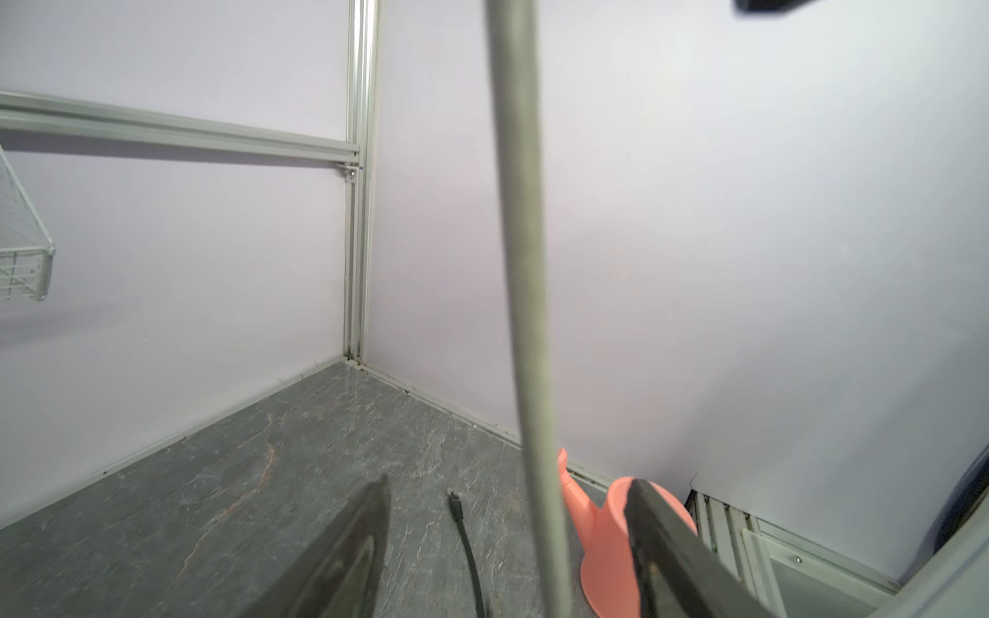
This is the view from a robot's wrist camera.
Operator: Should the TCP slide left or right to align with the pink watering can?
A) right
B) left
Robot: A) right
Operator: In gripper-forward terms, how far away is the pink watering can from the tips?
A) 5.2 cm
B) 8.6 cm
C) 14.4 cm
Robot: C) 14.4 cm
